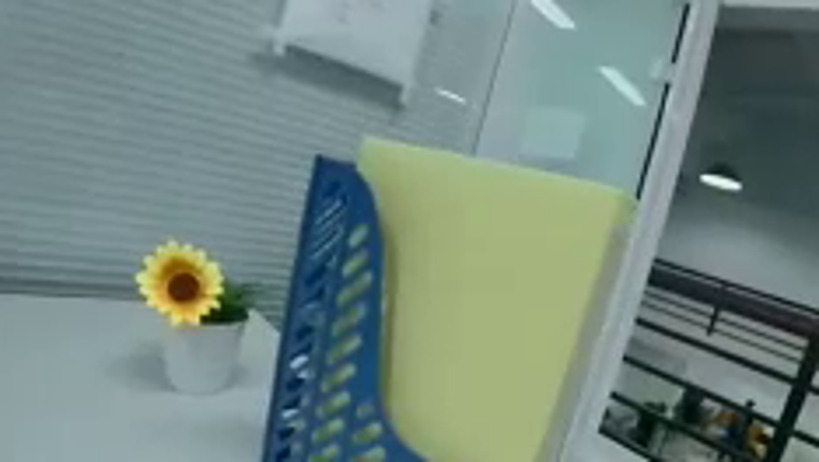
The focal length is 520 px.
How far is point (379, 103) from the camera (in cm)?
108.9
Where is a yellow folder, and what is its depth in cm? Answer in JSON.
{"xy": [498, 253], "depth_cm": 34.1}
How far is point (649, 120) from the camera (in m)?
1.924
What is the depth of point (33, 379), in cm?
51.2
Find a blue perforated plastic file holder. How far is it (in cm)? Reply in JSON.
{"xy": [334, 460], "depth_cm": 41.6}
